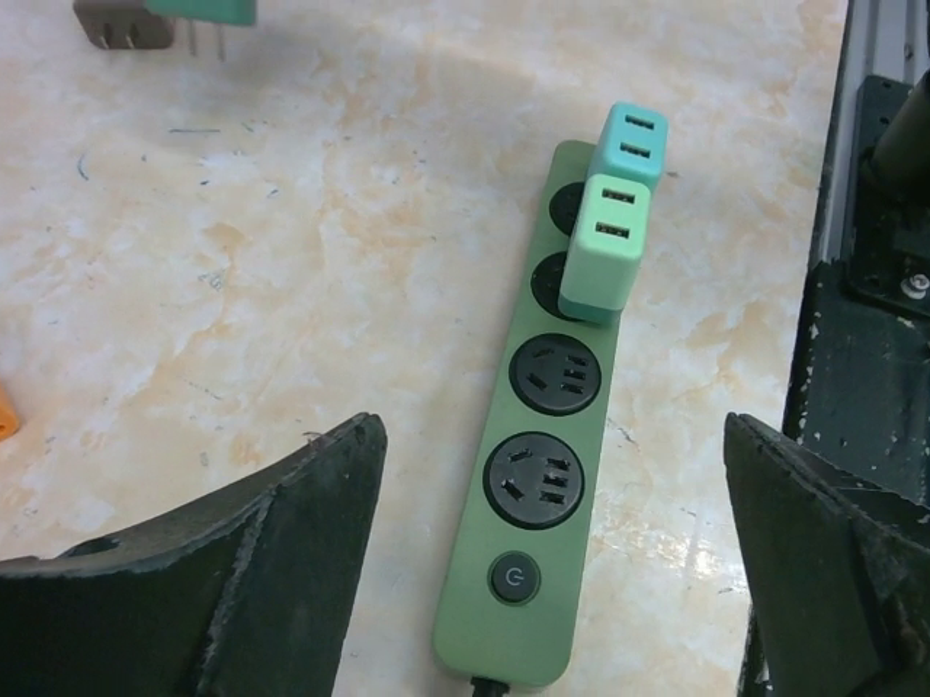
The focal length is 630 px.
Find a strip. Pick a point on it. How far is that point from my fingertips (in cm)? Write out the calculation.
Where the fingertips would meet: pixel (552, 430), depth ≈ 14.9 cm
Strip: pixel (544, 479), depth ≈ 22.8 cm
Forward = object depth - fingertip depth = 22.8 - 14.9 = 7.9 cm
Right of the fingertips ≈ -0.3 cm
Down from the fingertips ≈ 2.8 cm
Straight-line distance = sqrt(forward^2 + right^2 + down^2) = sqrt(7.9^2 + (-0.3)^2 + 2.8^2) = 8.4 cm
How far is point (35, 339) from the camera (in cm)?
25.9
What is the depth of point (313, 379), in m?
0.267
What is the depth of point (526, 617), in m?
0.203
